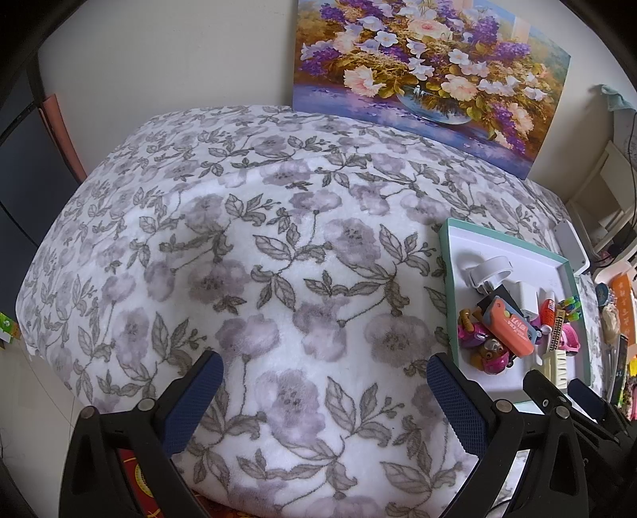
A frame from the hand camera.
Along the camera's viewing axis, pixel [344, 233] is 30 cm out.
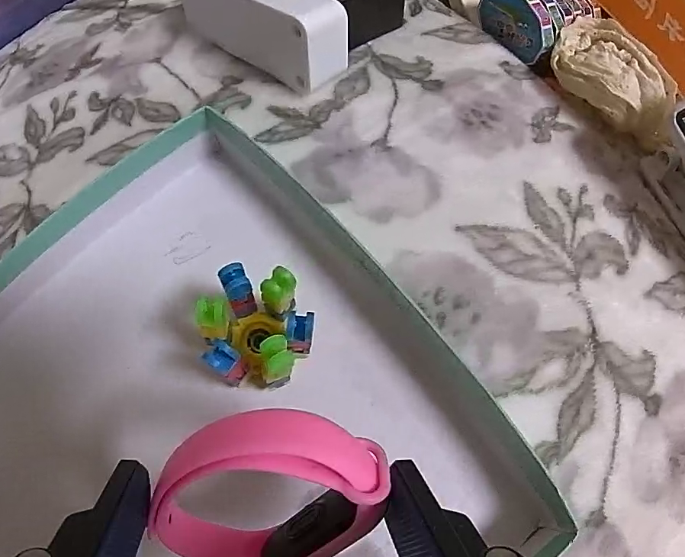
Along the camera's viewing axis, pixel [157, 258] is 20 cm out.
